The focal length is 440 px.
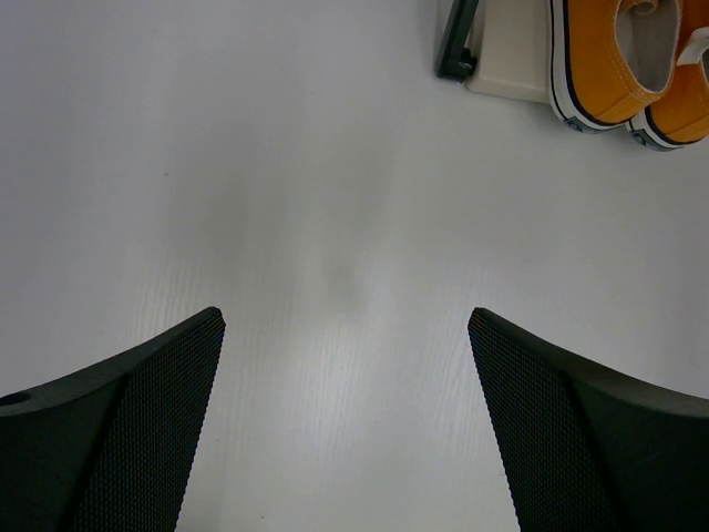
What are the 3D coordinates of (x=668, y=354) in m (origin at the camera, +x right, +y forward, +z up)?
(0.286, 0.392, -0.078)

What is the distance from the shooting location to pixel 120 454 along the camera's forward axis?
0.274 ft

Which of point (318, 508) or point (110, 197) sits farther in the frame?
point (318, 508)

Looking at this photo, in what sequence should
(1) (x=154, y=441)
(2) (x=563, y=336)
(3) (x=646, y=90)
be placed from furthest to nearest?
1. (2) (x=563, y=336)
2. (3) (x=646, y=90)
3. (1) (x=154, y=441)

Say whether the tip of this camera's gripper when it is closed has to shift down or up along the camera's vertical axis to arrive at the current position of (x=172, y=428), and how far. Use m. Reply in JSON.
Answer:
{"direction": "down", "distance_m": 0.022}

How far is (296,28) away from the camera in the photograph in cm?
34.4

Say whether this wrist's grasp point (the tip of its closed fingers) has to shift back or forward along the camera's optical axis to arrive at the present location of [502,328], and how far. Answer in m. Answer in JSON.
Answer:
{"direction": "back", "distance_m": 0.025}

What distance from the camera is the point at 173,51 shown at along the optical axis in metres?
0.33

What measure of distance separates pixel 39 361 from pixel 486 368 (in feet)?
1.11

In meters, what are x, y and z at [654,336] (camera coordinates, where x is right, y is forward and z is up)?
(0.271, 0.390, -0.062)

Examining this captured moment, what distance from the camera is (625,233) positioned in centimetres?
38.4

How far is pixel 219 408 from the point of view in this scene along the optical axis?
0.34 metres

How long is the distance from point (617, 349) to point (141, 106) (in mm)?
448

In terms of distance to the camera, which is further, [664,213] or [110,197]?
[664,213]

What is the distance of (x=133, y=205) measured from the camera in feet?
1.08

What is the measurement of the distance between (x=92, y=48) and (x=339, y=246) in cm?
24.0

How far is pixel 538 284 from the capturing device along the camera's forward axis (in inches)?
14.75

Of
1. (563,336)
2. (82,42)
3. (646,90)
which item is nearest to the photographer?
(646,90)

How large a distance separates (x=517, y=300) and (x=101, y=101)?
0.37 metres

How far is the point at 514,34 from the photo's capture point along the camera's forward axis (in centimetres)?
34.1

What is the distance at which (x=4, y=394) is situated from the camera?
0.32 m

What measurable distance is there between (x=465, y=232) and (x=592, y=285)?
0.13m

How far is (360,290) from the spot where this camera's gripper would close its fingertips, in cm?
20.5

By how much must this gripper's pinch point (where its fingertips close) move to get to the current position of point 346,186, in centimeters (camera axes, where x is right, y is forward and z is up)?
(-0.4, 20.2, 8.4)

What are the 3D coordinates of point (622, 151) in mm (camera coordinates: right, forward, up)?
(236, 382, 104)

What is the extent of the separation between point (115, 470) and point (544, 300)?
14.20 inches

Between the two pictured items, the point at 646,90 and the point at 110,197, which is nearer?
the point at 646,90
